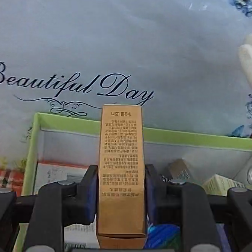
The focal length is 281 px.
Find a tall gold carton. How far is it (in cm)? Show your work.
Position in the image: (121, 164)
Opposite edges: (98, 176), (145, 177)
Apparent span = √((145 − 98)² + (177 − 176)²) = 47 px
True span ≈ 2.2 cm
Depth = focal length × true span / apparent span = 281 × 2.2 / 47 = 13.2 cm
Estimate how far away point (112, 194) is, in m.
0.125
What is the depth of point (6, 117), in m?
0.275
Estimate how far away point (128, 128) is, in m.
0.149
